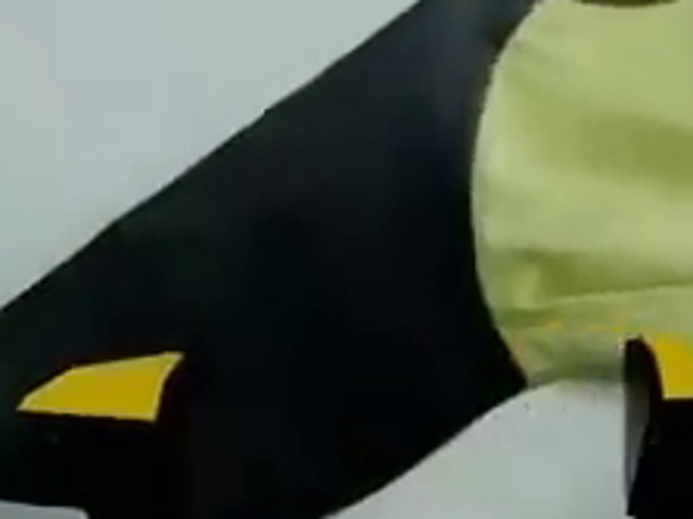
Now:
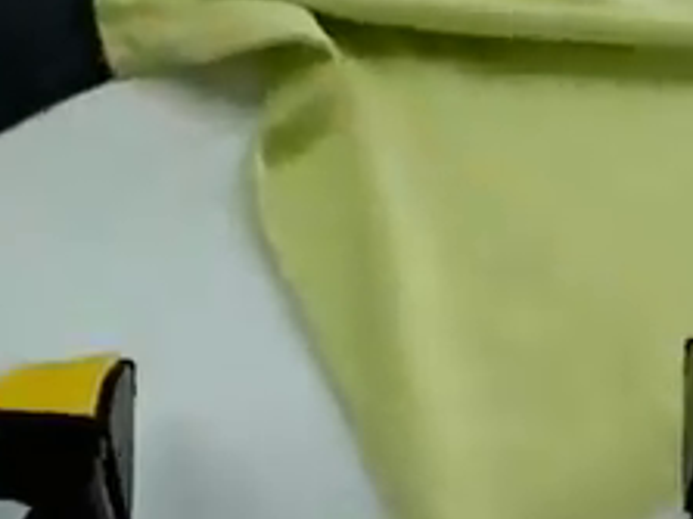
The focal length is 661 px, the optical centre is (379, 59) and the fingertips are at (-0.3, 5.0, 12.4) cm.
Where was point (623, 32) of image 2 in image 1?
out of view
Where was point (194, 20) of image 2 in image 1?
[620, 319]
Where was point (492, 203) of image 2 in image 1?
out of view
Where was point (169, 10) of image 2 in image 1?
[591, 312]
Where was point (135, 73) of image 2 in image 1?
[552, 377]
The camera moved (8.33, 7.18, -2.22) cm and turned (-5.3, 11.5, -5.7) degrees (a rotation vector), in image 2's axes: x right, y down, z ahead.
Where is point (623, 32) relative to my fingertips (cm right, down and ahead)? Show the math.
Same point in image 1: out of view, so can't triangulate
Depth: about 21.3 cm
Right of the camera: about 8.2 cm
Down from the camera: about -0.9 cm
Offset = (right, down, depth) - fingertips = (8.2, -0.9, 21.3) - (-0.3, 5.0, 12.4) = (8.5, -5.9, 8.9) cm
Between the fingers? no
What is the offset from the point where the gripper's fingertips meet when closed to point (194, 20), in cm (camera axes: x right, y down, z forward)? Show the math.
Same point in image 1: (620, 319)
Lens distortion: too large to triangulate
Depth: about 20.0 cm
Right of the camera: about -5.8 cm
Down from the camera: about -1.2 cm
Offset = (right, down, depth) - fingertips = (-5.8, -1.2, 20.0) - (-0.3, 5.0, 12.4) = (-5.5, -6.2, 7.6) cm
Between the fingers? no
